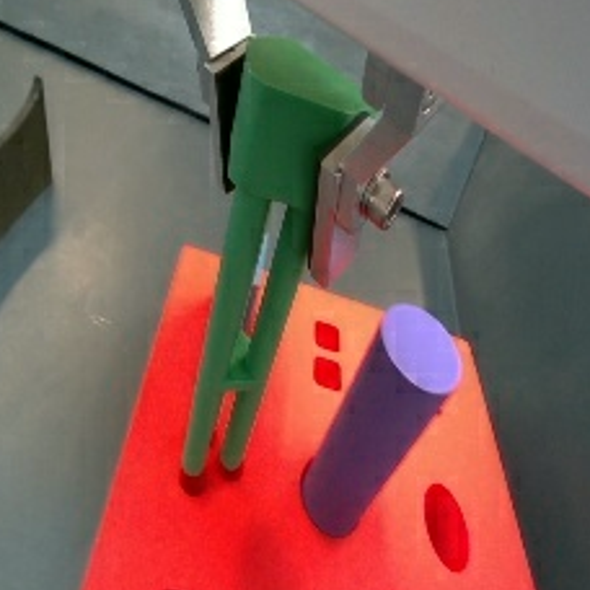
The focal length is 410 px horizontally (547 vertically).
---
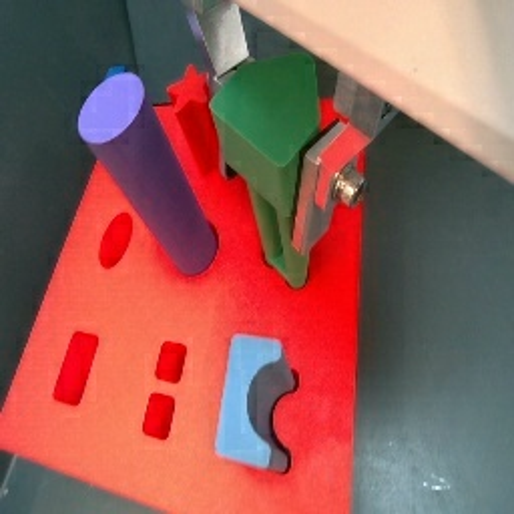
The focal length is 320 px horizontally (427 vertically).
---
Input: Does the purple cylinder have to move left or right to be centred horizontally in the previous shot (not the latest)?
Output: Left
